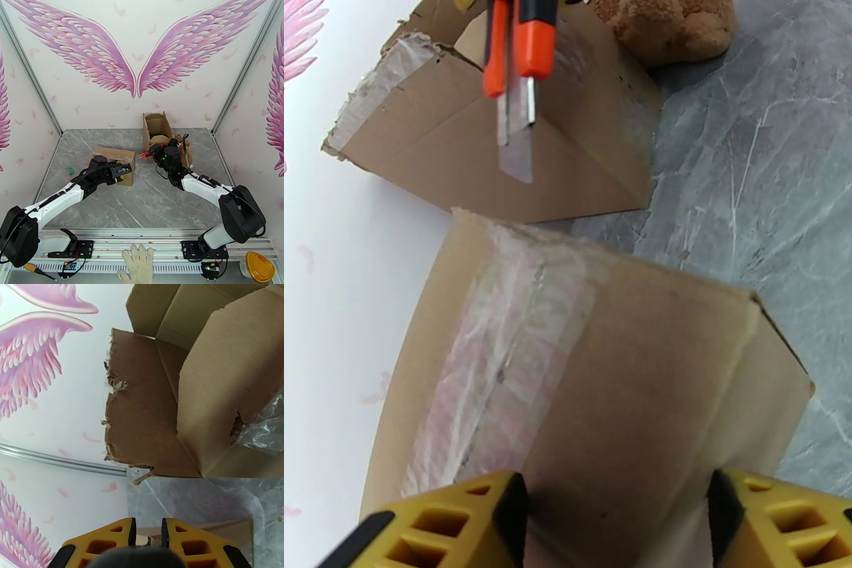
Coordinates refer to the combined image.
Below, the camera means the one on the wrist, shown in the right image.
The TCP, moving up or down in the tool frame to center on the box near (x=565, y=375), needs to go 2 centimetres up.
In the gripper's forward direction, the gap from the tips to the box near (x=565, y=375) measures 2 centimetres.
